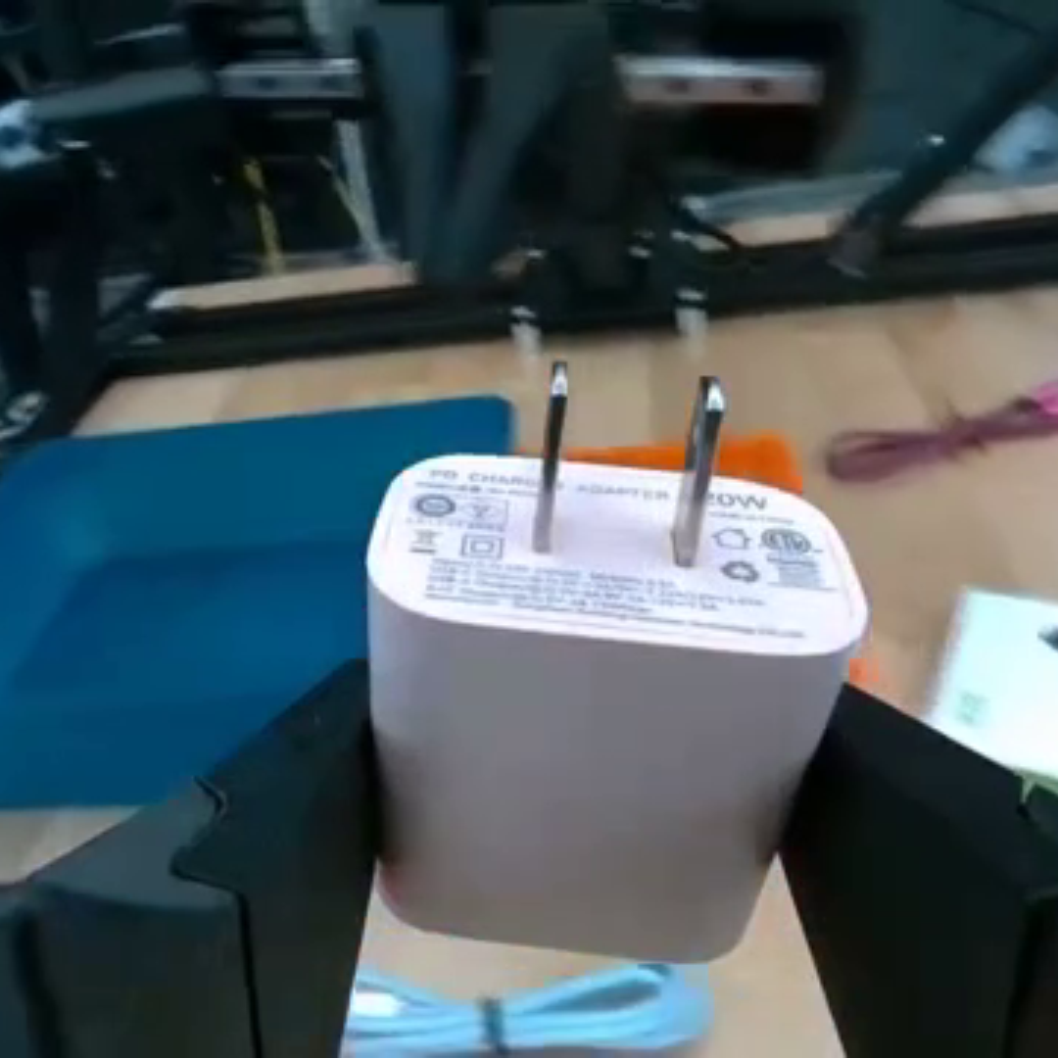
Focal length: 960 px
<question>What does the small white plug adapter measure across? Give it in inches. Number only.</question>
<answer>1.6</answer>
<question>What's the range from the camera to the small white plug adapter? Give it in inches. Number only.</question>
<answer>3.1</answer>
